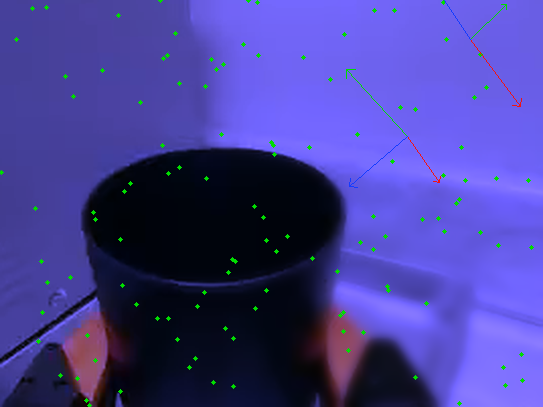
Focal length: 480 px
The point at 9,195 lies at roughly 10.2 inches from the camera.
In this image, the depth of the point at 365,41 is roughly 15.7 inches.
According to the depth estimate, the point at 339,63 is 16.3 inches from the camera.
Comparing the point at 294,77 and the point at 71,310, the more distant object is the point at 294,77.
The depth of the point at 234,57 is 17.8 inches.
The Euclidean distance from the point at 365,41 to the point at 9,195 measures 11.3 inches.
